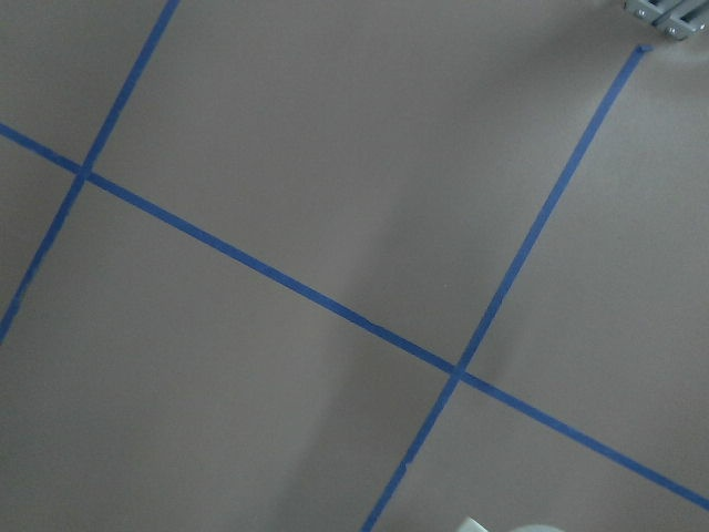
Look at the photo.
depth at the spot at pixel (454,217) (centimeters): 48.2
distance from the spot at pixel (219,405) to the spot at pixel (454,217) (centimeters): 28.4
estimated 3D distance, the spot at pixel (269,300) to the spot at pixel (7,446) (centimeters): 29.0
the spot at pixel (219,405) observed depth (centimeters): 49.1
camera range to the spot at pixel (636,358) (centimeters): 49.1
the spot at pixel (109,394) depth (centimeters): 49.0
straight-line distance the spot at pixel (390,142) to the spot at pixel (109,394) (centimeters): 35.7
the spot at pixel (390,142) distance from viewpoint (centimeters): 47.8
